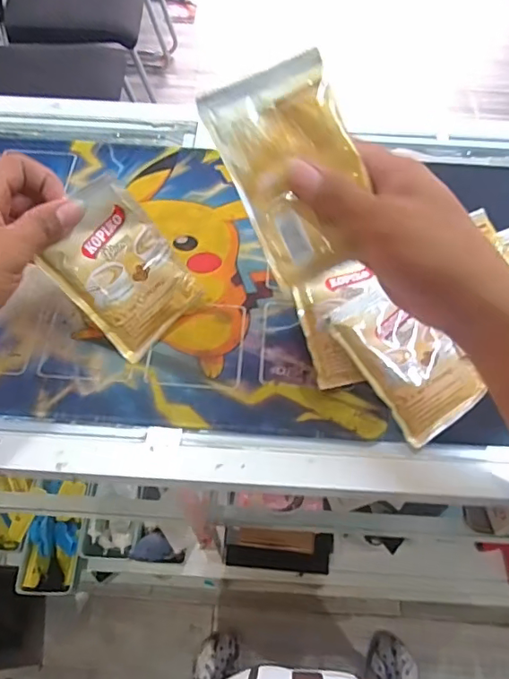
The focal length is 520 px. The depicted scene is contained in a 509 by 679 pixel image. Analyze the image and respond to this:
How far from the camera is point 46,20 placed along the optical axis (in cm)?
169.7

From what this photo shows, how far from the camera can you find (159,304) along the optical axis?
41.3 cm

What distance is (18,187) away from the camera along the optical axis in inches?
14.01

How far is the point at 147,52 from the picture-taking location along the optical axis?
2.188m

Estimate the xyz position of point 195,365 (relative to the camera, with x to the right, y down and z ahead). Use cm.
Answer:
(-4.7, 2.0, 41.8)

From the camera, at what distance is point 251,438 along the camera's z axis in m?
0.391

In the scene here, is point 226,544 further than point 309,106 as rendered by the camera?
Yes

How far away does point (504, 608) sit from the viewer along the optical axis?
1178mm

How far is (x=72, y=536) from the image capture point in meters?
0.990

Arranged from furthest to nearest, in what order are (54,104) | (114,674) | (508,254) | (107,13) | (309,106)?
(107,13) > (114,674) > (54,104) > (508,254) > (309,106)

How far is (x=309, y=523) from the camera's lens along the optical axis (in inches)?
41.03

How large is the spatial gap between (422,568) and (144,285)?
1132 mm

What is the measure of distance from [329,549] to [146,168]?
2.739 feet

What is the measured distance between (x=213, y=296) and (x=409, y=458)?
0.668 feet

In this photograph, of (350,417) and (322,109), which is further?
(350,417)

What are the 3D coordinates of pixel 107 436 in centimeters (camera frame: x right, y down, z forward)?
(-10.9, 7.2, 38.8)

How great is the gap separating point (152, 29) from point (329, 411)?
2299 mm

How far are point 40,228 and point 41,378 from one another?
124 millimetres

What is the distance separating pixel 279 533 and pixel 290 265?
32.38 inches

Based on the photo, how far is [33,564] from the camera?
3.173ft

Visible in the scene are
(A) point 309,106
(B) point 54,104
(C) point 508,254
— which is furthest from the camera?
(B) point 54,104

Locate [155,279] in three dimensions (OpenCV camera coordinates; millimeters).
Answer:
(-77, -47, 409)

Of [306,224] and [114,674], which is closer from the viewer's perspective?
[306,224]
